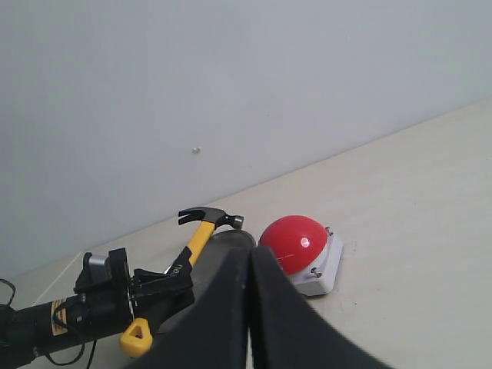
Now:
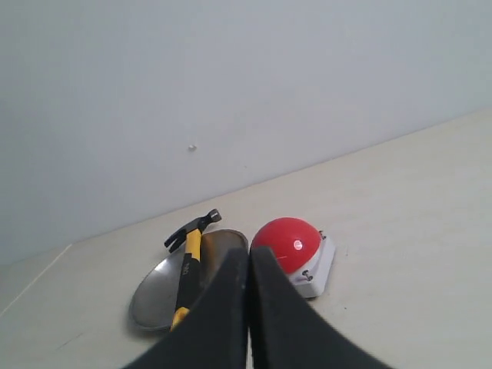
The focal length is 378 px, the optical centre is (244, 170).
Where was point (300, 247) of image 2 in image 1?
[307, 244]
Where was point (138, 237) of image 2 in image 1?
[147, 241]
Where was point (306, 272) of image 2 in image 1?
[314, 269]
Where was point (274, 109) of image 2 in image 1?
[276, 107]
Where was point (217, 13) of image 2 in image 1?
[214, 14]
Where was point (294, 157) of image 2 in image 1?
[299, 155]
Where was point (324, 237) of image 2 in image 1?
[331, 233]
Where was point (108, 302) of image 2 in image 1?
hidden
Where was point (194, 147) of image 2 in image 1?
[197, 149]
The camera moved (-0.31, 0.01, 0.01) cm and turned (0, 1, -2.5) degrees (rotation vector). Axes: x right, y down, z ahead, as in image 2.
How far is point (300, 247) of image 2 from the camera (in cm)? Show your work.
In image 1: (307, 244)
Lens distortion: small
With the camera's turn undone = (307, 244) rotated by (0, -1, 2.5) degrees = (297, 246)
Shift in x = 297 − 300 = -3 px, too small to triangulate
Depth by eye ≈ 41.9 cm
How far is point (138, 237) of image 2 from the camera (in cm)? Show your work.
In image 1: (147, 241)
Lens distortion: small
With the camera's turn undone = (147, 241) rotated by (0, -1, 2.5) degrees = (137, 237)
Shift in x = 137 − 138 = -1 px, too small to triangulate
Depth by eye ≈ 83.5 cm
